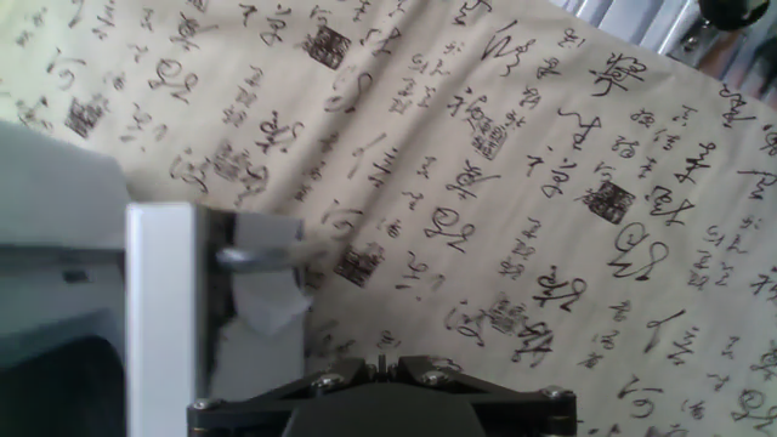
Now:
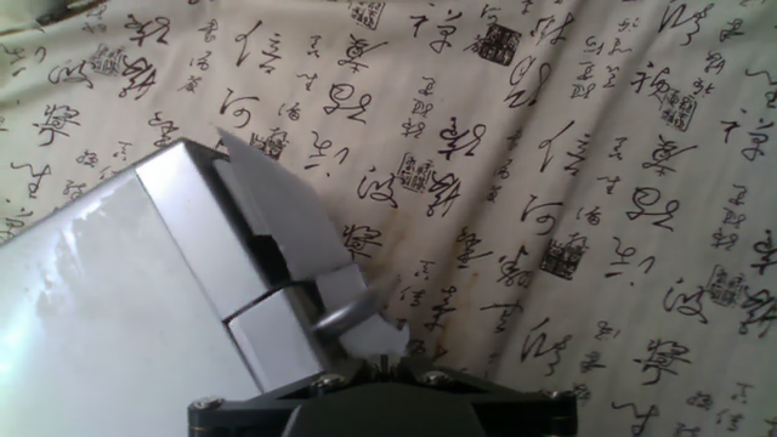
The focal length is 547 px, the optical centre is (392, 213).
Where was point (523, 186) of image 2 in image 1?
[330, 190]
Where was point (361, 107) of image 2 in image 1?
[186, 86]
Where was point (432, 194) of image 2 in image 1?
[243, 185]
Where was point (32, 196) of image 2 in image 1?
out of view
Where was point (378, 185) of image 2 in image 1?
[191, 167]
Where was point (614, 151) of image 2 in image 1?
[422, 169]
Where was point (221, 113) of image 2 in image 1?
[48, 72]
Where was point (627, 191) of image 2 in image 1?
[428, 209]
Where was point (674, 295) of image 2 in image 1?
[456, 315]
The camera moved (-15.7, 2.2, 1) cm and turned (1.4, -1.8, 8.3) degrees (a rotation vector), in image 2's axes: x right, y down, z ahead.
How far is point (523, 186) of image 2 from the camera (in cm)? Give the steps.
Match in image 1: (330, 190)
Lens distortion: small
Without the rotation = (330, 190) rotated by (-1.4, 1.8, -8.3) degrees = (346, 211)
Shift in x = 346 - 523 = -177 px
Pixels from centre = 346 - 392 = -46 px
Depth = (focal length * move right - pixels from centre * move ahead) / shift = (547 * (-15.7) - (-46) * 1) / (-177) = (-8587.9 - (-46)) / (-177) = -8541.9 / (-177) = 48.3 cm
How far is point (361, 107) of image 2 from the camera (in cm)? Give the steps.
Match in image 1: (186, 86)
Lens distortion: small
Without the rotation = (186, 86) rotated by (-1.4, 1.8, -8.3) degrees = (191, 131)
Shift in x = 191 - 361 = -170 px
Pixels from centre = 191 - 392 = -201 px
Depth = (focal length * move right - pixels from centre * move ahead) / shift = (547 * (-15.7) - (-201) * 1) / (-170) = (-8587.9 - (-201)) / (-170) = -8386.9 / (-170) = 49.3 cm
